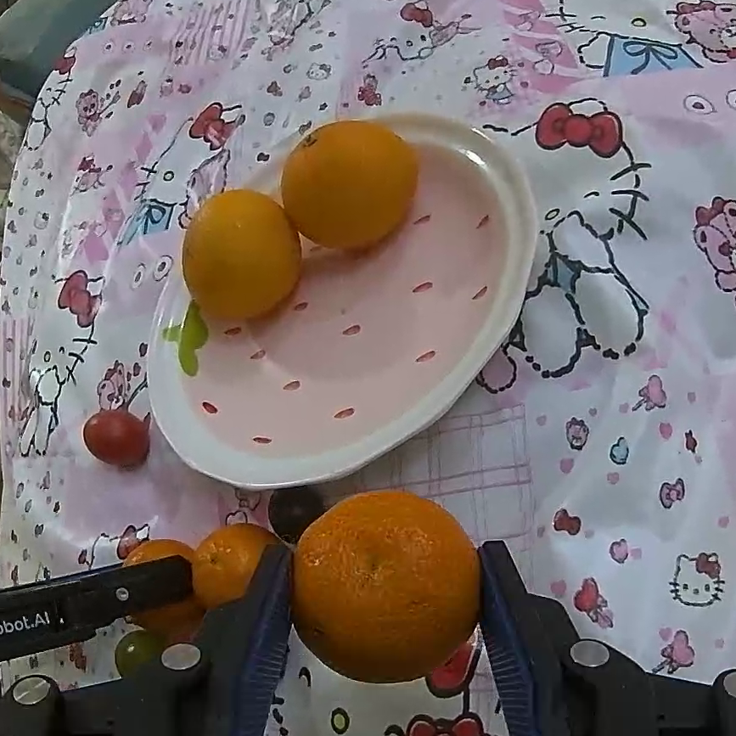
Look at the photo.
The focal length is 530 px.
**Question:** Which of the image's two halves, left or right, should you print if you want the tomato at pixel (115,436) in the print?
**Answer:** Left.

**Question:** A tight bounding box around the tangerine at pixel (384,570) must grow to also include the tomato at pixel (115,436). Which side edge has to be pushed outward, the left or right one?
**Answer:** Left.

**Question:** If a sensor reports each object's distance from the lens in meters, which reading would be higher, the tomato at pixel (115,436) or the tangerine at pixel (384,570)?
**Answer:** The tomato.

**Question:** Suppose a depth-based mist overlay is applied to the picture. Which of the tangerine at pixel (384,570) or the tomato at pixel (115,436) would be hidden more by the mist?
**Answer:** The tomato.

